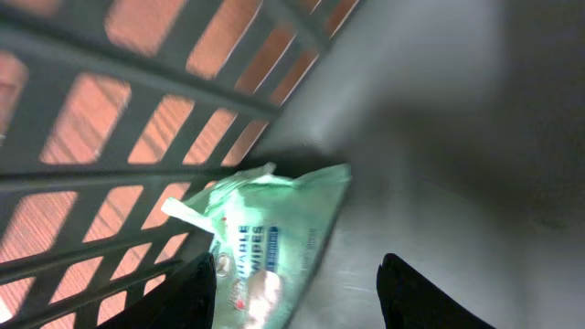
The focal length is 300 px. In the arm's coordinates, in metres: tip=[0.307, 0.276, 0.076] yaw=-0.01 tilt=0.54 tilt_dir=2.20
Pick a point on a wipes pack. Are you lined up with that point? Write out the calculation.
Wipes pack: pixel (265, 228)
Where the gripper would land: (322, 238)
Error right in the image ≈ -0.019 m
Error up in the image ≈ 0.006 m
Image right, in the arm's axes = (cos(yaw), sin(yaw)) = (cos(-0.01), sin(-0.01)) = (1.000, -0.010)
Image up, in the arm's axes = (-sin(yaw), cos(yaw)) = (0.010, 1.000)
Move = error right × image right + error up × image up = -0.019 × (1.000, -0.010) + 0.006 × (0.010, 1.000) = (-0.019, 0.006) m
Target = tip + move = (0.307, 0.276) + (-0.019, 0.006) = (0.288, 0.282) m
Length of the move = √((-0.019)² + 0.006²) = 0.01992 m
Lined up (within 0.02 m)? 0.01992 < 0.02, so yes
